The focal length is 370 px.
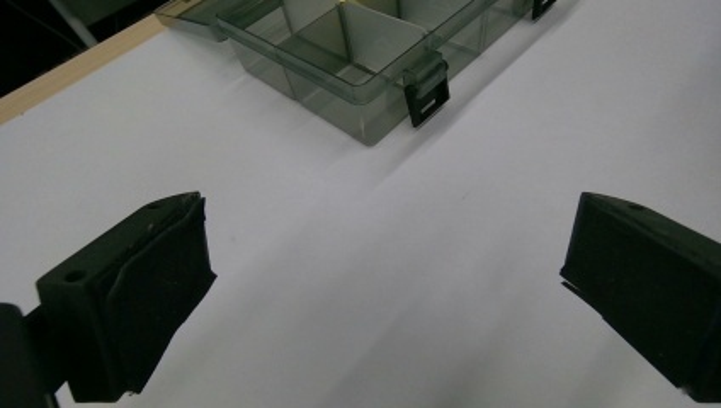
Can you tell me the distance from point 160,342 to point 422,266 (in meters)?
0.104

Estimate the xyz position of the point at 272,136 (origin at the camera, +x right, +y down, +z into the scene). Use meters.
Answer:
(-0.051, -0.039, 0.215)

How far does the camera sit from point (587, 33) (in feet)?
0.728

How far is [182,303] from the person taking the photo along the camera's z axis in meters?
0.082

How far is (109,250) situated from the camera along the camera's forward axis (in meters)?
0.067

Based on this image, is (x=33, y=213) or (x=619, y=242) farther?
(x=33, y=213)

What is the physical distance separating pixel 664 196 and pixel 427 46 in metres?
0.122

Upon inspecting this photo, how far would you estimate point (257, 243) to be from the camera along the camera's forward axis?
0.572 ft

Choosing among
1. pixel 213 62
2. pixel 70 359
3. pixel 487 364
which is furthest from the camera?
pixel 213 62

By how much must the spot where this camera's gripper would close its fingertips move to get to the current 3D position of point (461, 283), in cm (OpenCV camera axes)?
(3.1, 2.4, 3.3)

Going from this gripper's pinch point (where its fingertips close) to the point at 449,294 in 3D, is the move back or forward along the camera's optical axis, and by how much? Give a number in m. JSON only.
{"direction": "forward", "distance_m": 0.032}

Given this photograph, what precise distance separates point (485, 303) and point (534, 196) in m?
0.056

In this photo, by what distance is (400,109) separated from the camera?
0.195 m

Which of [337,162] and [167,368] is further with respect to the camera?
[337,162]

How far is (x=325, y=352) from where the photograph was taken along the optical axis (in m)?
0.140

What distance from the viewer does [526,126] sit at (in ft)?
0.617

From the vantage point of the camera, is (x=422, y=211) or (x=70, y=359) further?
(x=422, y=211)

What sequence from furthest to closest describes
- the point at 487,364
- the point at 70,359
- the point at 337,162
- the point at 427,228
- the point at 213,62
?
1. the point at 213,62
2. the point at 337,162
3. the point at 427,228
4. the point at 487,364
5. the point at 70,359

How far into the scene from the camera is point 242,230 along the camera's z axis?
0.180m

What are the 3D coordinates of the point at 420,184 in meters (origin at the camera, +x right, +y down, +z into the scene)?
(0.029, -0.009, 0.178)

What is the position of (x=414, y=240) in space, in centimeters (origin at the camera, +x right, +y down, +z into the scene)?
(2.3, 1.6, 16.1)

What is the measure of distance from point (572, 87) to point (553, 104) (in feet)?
0.056

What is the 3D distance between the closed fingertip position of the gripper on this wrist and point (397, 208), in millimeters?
60

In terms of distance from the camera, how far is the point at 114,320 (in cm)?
6.3

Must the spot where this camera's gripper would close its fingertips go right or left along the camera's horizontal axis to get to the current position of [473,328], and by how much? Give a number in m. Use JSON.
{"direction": "right", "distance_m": 0.032}

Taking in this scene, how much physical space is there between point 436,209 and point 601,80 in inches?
4.79

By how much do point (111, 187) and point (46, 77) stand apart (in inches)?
9.00
